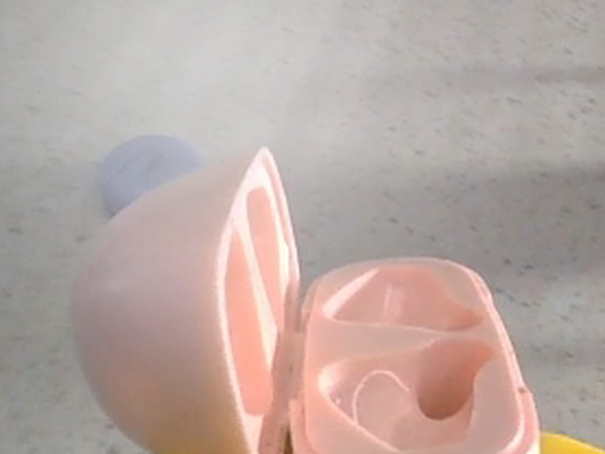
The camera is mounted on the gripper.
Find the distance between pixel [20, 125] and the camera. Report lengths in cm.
46.1 centimetres, roughly.
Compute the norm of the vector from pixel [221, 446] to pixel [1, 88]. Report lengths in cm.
I get 45.5 centimetres.
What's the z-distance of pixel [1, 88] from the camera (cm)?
It's 48.3 centimetres away.
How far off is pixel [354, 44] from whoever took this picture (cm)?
Maybe 50.5 centimetres.
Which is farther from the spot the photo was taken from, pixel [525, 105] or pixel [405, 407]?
Pixel [525, 105], I'd say.
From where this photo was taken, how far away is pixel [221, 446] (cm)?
Depth: 6.6 centimetres.
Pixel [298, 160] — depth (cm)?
43.7 centimetres.
